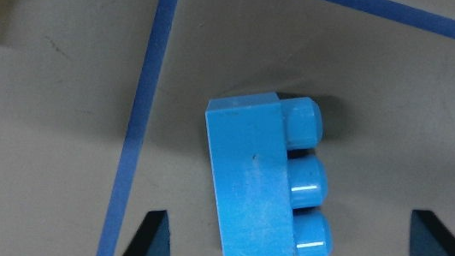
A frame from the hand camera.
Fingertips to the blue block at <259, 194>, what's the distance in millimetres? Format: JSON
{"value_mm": 39}
